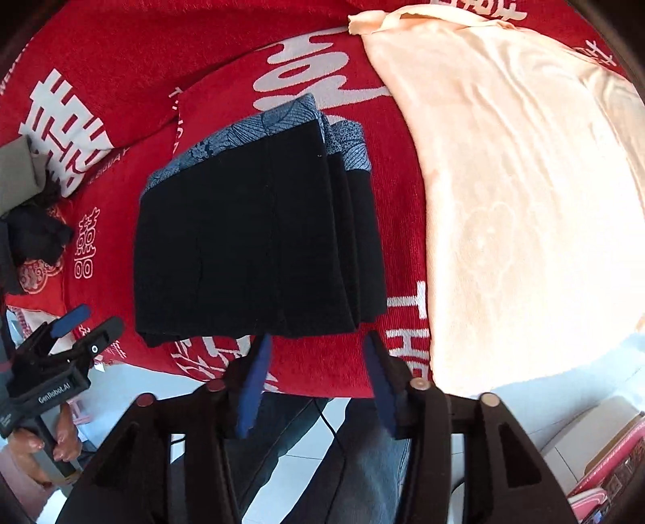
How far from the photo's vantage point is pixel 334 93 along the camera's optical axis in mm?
235

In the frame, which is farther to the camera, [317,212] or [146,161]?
[146,161]

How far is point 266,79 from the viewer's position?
10.84 inches

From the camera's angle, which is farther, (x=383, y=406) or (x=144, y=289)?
(x=144, y=289)

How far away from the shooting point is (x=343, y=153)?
0.576 ft

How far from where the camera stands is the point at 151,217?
0.753 feet

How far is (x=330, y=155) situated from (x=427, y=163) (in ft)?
0.309

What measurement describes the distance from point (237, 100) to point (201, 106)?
0.316 feet

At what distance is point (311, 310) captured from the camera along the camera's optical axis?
0.158m

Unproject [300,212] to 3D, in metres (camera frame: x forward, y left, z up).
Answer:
(0.163, 0.011, 0.042)

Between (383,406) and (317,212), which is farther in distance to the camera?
(317,212)

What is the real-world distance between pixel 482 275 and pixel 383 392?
0.521 ft

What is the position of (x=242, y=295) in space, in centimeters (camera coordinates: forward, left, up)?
(17.7, 5.5, -1.5)

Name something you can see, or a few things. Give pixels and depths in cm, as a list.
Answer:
- pants (250, 242): 17.3 cm
- peach cloth (524, 201): 16.3 cm

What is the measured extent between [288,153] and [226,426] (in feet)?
0.566

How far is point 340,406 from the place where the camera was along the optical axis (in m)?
0.761

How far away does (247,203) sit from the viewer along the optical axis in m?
0.175

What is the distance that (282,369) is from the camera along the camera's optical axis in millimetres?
263
